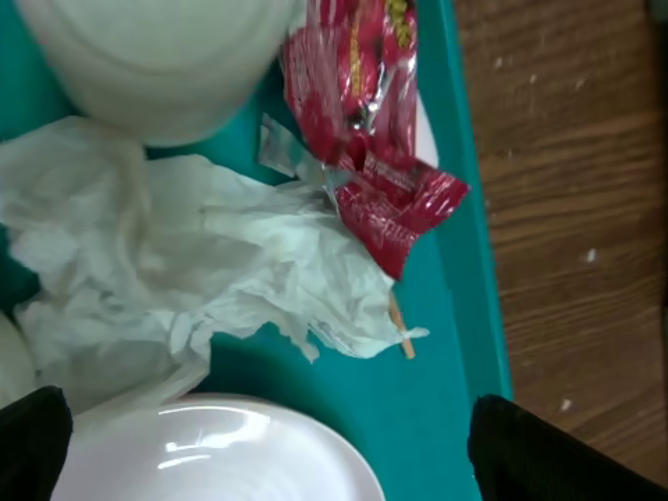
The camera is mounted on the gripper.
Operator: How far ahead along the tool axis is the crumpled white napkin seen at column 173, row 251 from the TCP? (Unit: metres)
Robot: 0.047 m in the pointing direction.
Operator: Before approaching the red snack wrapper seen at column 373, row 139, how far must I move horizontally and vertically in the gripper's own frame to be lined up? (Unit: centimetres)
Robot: It's 3.7 cm right and 3.7 cm up.
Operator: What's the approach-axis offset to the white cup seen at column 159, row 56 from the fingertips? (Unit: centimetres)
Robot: 2.8 cm ahead.
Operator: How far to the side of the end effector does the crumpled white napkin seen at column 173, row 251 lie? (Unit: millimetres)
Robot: It's 28 mm left.
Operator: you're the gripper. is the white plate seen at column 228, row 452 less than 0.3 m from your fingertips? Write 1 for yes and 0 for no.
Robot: 1
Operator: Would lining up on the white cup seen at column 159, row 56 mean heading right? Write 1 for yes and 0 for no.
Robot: 0
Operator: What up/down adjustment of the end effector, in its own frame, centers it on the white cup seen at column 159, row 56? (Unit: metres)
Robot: You'd move 0.068 m up.
